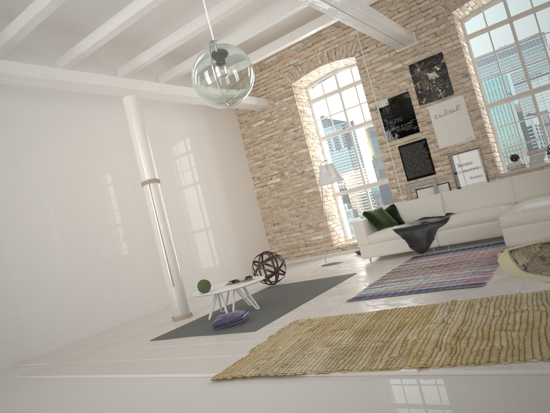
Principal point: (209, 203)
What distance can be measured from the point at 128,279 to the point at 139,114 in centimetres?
270

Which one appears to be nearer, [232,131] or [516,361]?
[516,361]

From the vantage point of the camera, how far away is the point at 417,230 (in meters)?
6.87

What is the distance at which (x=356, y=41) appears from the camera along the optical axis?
30.5 feet

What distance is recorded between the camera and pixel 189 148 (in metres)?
9.61

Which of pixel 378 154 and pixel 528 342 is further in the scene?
pixel 378 154

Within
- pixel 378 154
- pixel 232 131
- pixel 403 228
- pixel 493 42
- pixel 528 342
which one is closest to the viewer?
pixel 528 342

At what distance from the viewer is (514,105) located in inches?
330

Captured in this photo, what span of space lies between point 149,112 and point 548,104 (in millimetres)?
6900

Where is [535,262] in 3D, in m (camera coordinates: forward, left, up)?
(4.25, -2.90, -0.52)

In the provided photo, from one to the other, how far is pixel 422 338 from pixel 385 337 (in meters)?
0.27

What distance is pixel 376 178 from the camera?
9.99m

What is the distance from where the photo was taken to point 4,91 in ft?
22.2

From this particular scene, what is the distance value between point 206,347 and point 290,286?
2.82 m

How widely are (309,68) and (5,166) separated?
6.36 metres

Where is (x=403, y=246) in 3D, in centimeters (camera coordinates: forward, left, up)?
(704, -285, -62)

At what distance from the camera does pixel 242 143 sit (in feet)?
36.5

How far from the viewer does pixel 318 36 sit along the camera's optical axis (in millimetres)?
9759

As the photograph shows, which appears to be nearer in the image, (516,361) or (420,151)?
(516,361)

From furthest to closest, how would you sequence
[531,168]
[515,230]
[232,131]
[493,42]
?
1. [232,131]
2. [493,42]
3. [531,168]
4. [515,230]

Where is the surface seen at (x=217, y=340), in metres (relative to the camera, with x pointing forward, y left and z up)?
(4.53, -0.08, -1.29)

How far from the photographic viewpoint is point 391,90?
29.4 feet

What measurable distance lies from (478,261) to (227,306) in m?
3.05
